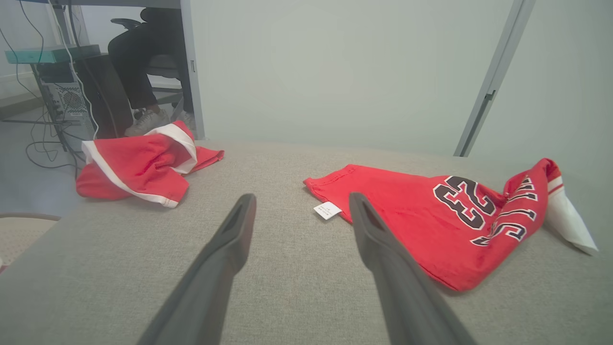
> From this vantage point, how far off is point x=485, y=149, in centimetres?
91.5
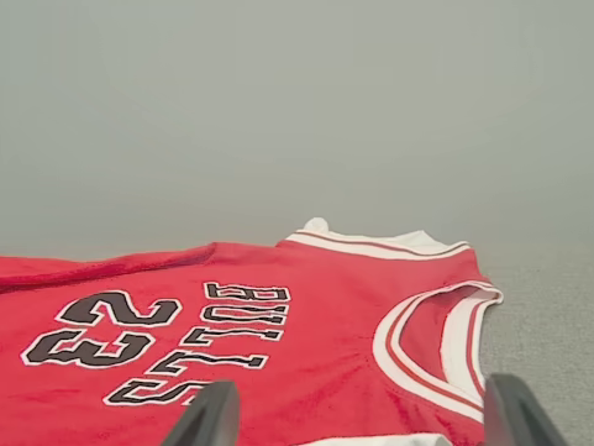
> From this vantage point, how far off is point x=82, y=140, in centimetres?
97.5
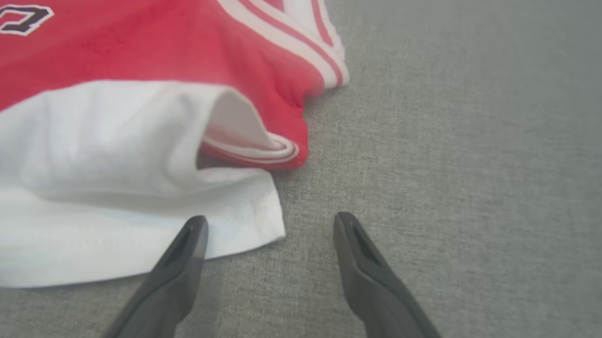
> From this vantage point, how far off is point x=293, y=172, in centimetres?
12.2
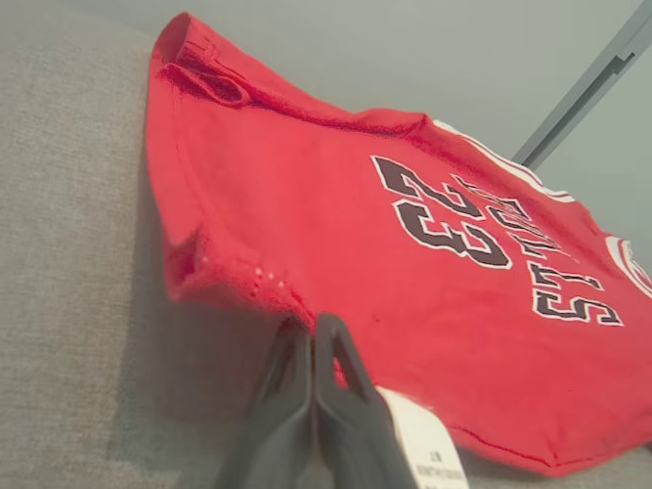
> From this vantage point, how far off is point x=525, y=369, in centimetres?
22.1
